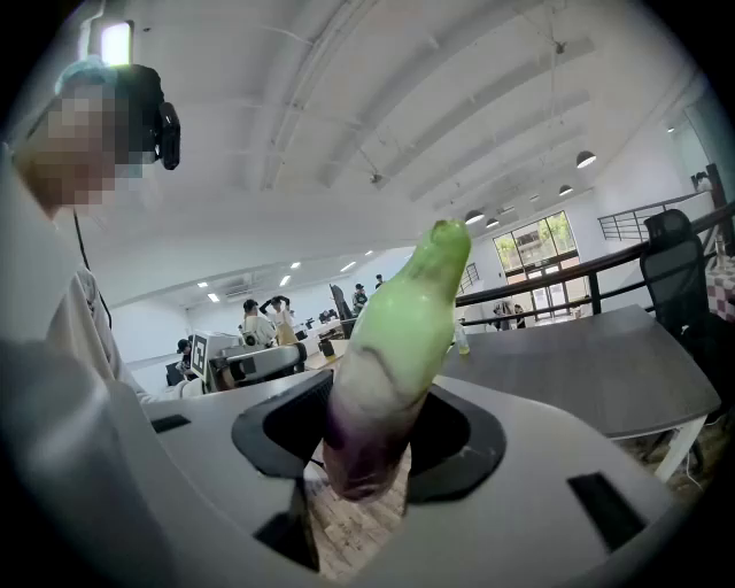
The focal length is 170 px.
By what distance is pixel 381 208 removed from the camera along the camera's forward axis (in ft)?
12.921

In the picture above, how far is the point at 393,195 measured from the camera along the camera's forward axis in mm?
4319

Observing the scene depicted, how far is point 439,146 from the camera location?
2871 mm

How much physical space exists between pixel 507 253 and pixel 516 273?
914 mm

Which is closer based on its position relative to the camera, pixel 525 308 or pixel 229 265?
pixel 229 265

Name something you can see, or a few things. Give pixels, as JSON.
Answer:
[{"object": "eggplant", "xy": [396, 339]}]

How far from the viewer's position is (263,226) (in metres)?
2.184

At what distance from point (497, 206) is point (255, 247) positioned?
732.5cm

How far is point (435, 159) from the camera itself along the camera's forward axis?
3.250 m

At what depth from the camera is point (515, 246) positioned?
18.454 ft

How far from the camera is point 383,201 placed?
157.79 inches

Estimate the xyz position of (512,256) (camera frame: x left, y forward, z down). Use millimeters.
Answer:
(-5615, 5765, -1189)

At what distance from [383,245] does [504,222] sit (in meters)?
5.456

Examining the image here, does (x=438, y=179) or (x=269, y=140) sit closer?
(x=269, y=140)

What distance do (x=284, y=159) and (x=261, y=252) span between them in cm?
128.7

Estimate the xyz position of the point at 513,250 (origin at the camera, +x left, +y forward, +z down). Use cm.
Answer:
(-562.6, 568.9, -140.9)

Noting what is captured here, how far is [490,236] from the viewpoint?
6.108m

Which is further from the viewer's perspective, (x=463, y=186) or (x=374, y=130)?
(x=463, y=186)
